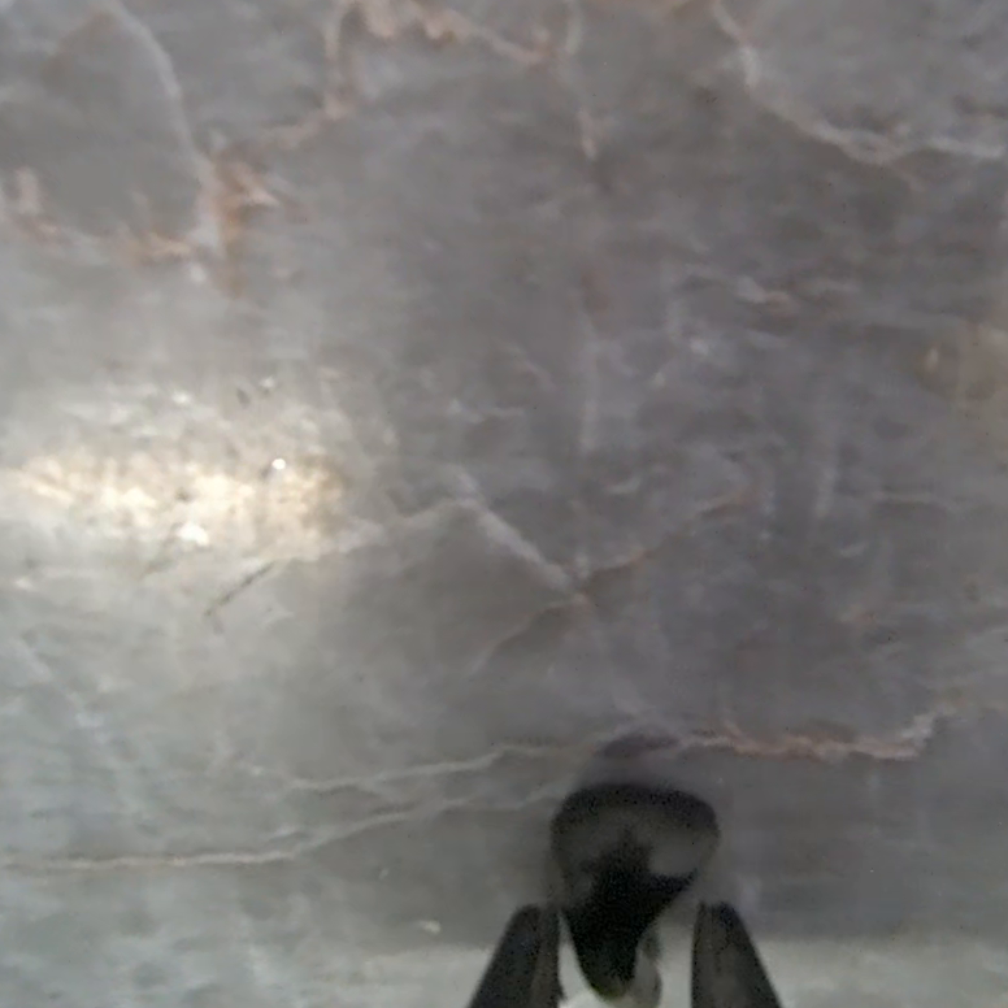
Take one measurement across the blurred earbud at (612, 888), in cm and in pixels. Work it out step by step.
Actual span: about 2.1 cm
Opposite edges: (580, 971), (654, 786)
Span in pixels = sqrt((654 - 580)^2 + (971 - 786)^2) = 199 px
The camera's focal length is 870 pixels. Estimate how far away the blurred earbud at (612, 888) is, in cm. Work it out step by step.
Distance from the camera = focal length * actual span / span in pixels = 870 * 2.1 / 199 = 9.2 cm
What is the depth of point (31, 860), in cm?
9.4
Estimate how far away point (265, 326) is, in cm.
7.3
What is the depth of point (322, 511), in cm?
8.0
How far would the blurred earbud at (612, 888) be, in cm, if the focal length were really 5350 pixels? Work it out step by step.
Distance from the camera = focal length * actual span / span in pixels = 5350 * 2.1 / 199 = 56.5 cm
